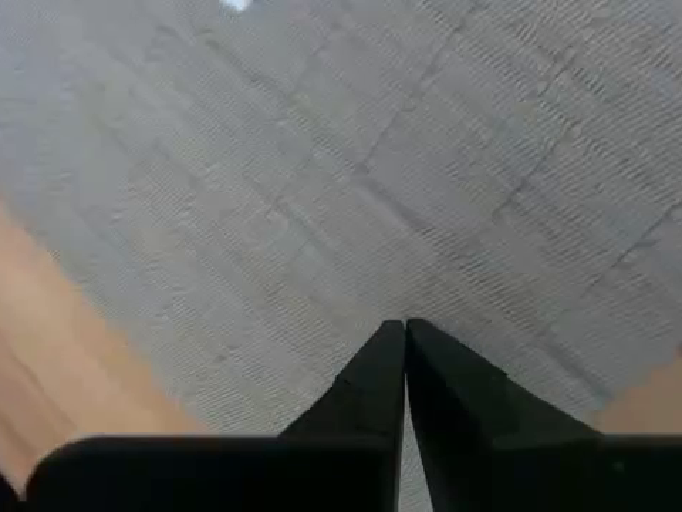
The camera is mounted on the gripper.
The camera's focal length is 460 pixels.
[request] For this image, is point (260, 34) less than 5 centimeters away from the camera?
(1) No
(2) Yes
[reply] 1
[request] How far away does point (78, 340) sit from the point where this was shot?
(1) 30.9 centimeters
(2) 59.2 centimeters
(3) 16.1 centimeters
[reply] 3
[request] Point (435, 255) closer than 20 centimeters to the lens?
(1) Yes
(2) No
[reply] 1
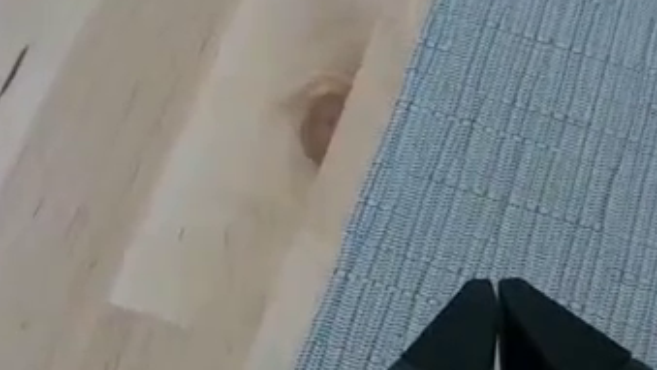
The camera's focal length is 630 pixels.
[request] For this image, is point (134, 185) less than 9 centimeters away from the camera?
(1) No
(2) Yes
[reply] 1
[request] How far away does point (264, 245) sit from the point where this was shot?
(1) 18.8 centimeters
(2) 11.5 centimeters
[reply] 1
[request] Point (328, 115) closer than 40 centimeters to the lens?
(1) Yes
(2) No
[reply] 1
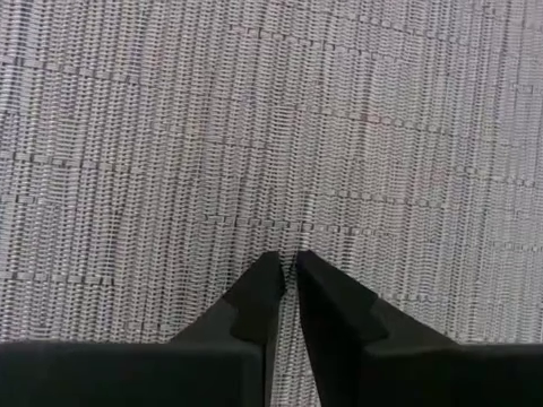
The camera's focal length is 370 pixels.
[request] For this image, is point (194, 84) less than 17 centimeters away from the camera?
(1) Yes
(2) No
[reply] 1
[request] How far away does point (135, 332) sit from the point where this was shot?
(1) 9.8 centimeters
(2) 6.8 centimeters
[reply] 1
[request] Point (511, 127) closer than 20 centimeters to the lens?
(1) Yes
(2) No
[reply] 1
